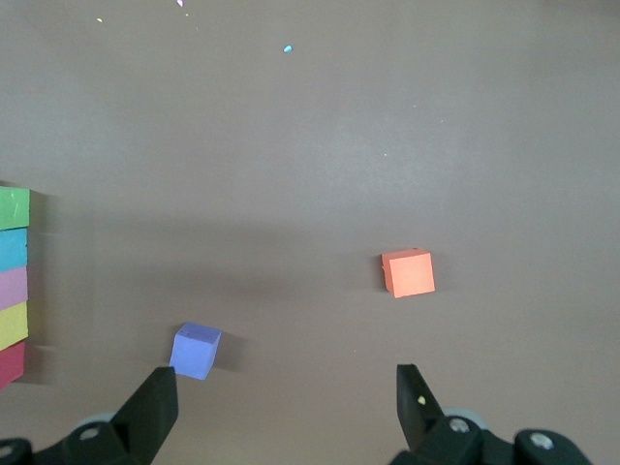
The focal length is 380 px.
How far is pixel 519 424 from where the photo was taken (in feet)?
2.116

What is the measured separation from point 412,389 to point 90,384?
2.255 ft

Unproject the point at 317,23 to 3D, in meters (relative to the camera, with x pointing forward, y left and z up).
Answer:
(0.567, -0.007, 0.320)

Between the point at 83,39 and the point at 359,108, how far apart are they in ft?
1.431

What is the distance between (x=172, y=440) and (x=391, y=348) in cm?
41.3

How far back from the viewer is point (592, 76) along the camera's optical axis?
1.889ft

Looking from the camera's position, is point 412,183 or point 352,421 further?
point 352,421

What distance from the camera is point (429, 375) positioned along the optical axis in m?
0.635

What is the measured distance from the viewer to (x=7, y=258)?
0.569 metres

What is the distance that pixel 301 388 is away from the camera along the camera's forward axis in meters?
0.638

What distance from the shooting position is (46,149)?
0.589 meters

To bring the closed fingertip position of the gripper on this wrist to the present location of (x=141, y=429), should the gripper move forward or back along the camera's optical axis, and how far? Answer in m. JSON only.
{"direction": "back", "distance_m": 0.045}

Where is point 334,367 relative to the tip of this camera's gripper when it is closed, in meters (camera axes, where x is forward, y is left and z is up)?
(0.469, -0.049, -0.166)

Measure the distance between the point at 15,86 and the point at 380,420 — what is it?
0.801 metres

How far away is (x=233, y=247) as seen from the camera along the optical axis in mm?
608

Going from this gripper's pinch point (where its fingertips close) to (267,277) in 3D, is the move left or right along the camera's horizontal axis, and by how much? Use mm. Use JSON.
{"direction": "left", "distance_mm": 62}

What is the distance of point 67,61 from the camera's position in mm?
572

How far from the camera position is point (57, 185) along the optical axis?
596mm

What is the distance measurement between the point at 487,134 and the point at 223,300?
50.2 cm

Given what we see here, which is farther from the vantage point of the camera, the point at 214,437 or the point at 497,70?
the point at 214,437

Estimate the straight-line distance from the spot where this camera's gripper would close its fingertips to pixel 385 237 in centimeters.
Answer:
46.4

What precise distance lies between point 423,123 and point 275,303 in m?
0.373

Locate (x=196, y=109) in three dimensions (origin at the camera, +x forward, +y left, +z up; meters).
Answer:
(0.582, 0.181, 0.193)

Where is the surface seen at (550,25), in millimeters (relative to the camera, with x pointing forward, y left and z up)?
(567, -364, 318)
